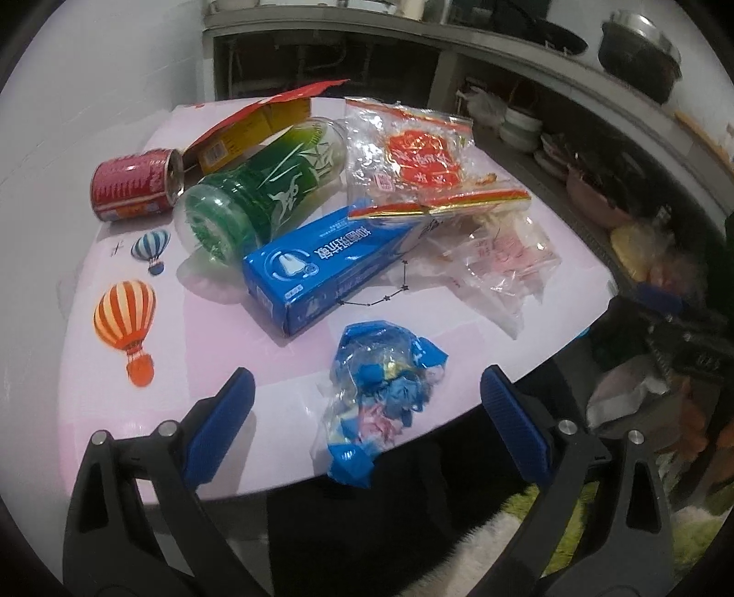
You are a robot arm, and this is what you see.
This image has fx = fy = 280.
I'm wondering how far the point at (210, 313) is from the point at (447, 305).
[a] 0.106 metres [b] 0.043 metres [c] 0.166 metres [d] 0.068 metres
[c] 0.166 metres
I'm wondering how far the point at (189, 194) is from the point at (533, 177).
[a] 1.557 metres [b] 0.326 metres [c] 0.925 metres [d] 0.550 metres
[c] 0.925 metres
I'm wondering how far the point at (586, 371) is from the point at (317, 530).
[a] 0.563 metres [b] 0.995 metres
[b] 0.995 metres
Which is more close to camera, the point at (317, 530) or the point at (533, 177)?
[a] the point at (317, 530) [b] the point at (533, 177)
[a] the point at (317, 530)
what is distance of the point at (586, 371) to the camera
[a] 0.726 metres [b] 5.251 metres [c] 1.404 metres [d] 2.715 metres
[a] 0.726 metres
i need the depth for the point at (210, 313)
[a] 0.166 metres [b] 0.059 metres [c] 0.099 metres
[a] 0.166 metres
